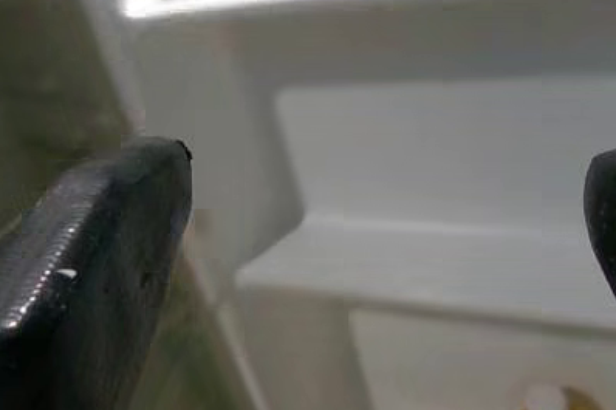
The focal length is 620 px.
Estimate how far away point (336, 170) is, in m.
0.44
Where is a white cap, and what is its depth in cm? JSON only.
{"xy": [548, 409], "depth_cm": 46.3}
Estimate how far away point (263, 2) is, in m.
0.30
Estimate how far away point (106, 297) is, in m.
0.07
